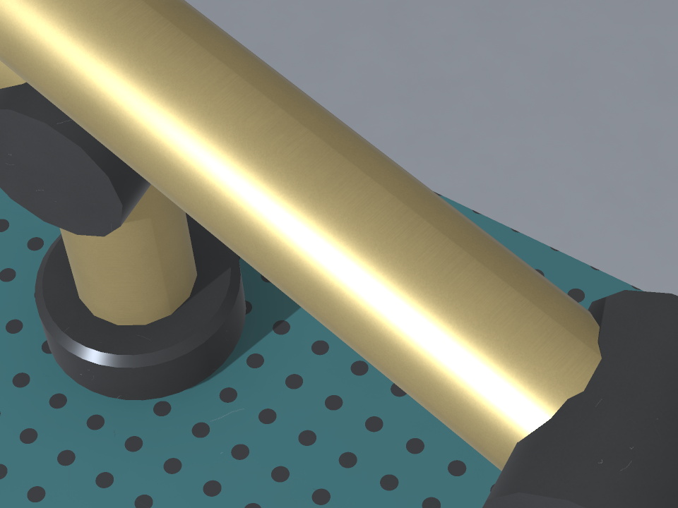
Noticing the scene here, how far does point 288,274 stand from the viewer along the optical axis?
581 millimetres

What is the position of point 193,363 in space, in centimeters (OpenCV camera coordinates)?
(-6.4, 4.9, 82.8)

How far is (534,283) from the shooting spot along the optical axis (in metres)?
0.56

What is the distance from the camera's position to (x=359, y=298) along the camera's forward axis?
22.29 inches

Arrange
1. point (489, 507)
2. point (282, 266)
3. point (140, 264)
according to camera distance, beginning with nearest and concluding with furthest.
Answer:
point (489, 507) → point (282, 266) → point (140, 264)

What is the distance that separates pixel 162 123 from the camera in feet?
1.94

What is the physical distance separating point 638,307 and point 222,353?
32.1 cm

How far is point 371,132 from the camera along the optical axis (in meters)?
1.85

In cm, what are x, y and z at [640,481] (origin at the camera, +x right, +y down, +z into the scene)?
(8.3, 6.3, 51.6)

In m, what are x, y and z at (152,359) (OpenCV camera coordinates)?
(-0.081, 0.046, 0.816)

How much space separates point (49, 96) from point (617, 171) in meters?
1.23

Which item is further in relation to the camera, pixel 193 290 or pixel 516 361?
pixel 193 290

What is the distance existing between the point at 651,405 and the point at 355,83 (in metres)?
1.37

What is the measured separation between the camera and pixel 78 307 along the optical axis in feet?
2.73

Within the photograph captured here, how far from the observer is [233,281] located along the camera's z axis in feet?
2.75

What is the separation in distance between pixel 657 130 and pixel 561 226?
152 mm

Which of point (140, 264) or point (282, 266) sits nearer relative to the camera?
point (282, 266)

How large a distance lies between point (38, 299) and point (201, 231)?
0.261ft

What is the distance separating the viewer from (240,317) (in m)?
0.85

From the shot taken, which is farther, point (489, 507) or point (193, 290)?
point (193, 290)

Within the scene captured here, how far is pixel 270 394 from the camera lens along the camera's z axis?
2.760ft

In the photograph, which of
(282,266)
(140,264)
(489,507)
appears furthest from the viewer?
(140,264)

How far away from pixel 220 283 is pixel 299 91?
0.24 metres
